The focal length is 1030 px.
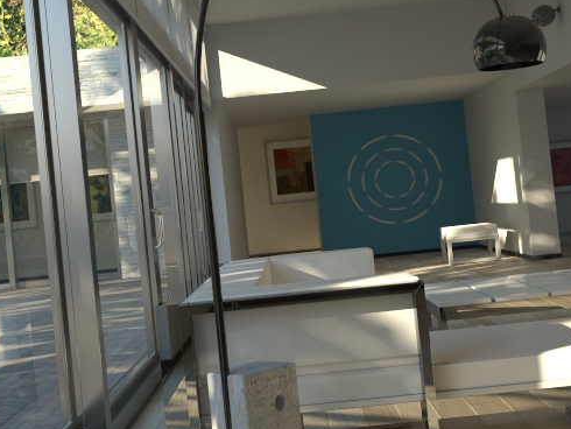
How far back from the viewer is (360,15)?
11781mm

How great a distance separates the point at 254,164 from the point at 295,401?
16.2 m

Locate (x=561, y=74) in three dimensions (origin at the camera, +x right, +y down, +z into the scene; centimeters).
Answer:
(279, -142, 1041)

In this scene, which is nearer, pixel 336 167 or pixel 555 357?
pixel 555 357

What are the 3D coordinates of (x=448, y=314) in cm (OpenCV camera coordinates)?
(89, 54, 566)

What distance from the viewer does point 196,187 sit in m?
11.7

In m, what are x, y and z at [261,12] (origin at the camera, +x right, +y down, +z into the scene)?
(-0.26, -2.23, 11.30)

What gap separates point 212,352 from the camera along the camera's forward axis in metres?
3.33

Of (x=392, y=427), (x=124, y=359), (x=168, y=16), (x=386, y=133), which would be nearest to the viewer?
(x=392, y=427)

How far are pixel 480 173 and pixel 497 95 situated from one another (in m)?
1.88

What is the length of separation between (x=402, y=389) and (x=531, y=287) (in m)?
2.84

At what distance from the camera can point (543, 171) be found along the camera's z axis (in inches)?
464

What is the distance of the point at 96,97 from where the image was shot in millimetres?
4829

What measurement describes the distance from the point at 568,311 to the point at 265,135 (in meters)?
12.4

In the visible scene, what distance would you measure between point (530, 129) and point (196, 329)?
29.9ft

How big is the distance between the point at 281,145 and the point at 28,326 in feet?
51.1

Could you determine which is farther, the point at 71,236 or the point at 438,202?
the point at 438,202

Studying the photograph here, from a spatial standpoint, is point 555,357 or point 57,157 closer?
point 555,357

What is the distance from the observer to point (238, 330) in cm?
333

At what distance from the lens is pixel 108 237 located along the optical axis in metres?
4.82

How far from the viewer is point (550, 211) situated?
11798 mm

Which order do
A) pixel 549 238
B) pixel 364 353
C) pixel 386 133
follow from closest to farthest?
pixel 364 353 → pixel 549 238 → pixel 386 133

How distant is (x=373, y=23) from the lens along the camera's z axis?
38.6ft
